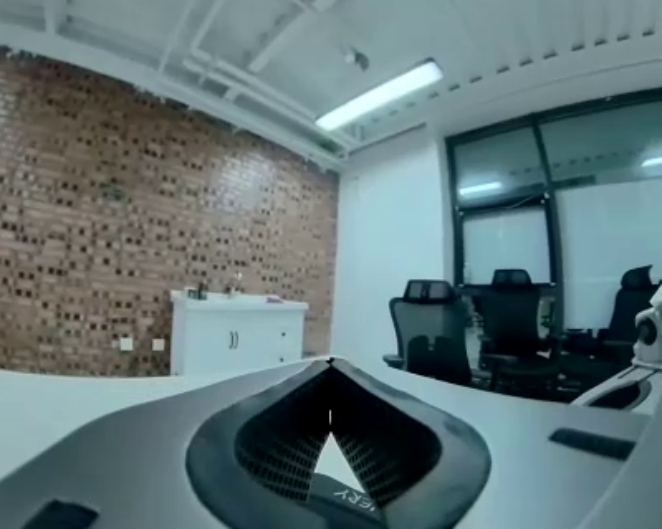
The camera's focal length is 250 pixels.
The surface at (490, 37) lies at a distance from the surface at (177, 281) of about 3.17 metres.
The surface at (490, 37) sits 1.31 metres from the camera.
The distance between the lens and the surface at (354, 346) is 2.70 metres.
Looking through the camera, the surface at (177, 281) is about 1.80 metres away.
The camera sees the surface at (199, 210) at a depth of 1.92 metres.
The depth of the surface at (492, 311) is 1.83 metres.
The estimated depth of the surface at (211, 202) from the camera is 1.98 metres.
